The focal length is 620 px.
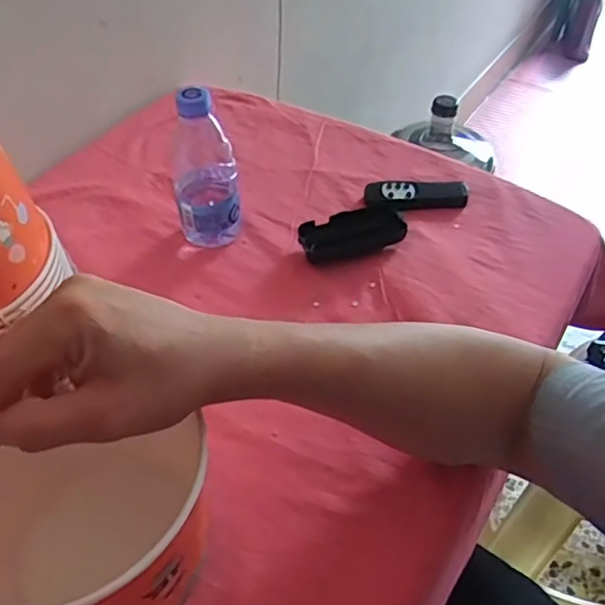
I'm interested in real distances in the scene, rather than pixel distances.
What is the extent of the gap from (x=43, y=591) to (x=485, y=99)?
2.26 m

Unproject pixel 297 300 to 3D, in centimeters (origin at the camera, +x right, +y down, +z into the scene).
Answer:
(-0.5, -0.2, 60.6)

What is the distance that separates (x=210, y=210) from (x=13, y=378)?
34.5 centimetres

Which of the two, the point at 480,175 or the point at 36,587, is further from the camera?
the point at 480,175

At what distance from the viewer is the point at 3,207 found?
1.437 feet

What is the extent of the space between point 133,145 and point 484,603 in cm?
65.6

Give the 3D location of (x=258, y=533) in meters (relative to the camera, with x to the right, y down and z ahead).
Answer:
(-0.032, 0.170, 0.455)

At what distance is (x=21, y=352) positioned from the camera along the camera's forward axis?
302 millimetres

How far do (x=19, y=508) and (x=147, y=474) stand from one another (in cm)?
9.0

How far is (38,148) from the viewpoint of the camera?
0.94 metres

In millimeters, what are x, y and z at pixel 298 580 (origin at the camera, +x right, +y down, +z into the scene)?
(-3, 198, 439)

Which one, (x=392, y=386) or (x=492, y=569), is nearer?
(x=392, y=386)

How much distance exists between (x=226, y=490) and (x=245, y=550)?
4.8cm

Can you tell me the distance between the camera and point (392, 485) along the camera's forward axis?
48.1 cm

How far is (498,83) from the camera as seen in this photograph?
2.30 meters

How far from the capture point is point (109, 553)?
450 millimetres

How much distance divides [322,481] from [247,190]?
365 millimetres

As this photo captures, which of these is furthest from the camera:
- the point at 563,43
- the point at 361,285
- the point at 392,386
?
the point at 563,43

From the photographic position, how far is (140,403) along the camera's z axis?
1.024 feet

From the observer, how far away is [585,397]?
1.285ft

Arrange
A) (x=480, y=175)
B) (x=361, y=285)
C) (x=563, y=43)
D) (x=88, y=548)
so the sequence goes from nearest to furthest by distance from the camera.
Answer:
(x=88, y=548) → (x=361, y=285) → (x=480, y=175) → (x=563, y=43)

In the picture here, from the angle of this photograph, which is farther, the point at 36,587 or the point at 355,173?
the point at 355,173

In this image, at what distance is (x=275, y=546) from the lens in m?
0.45
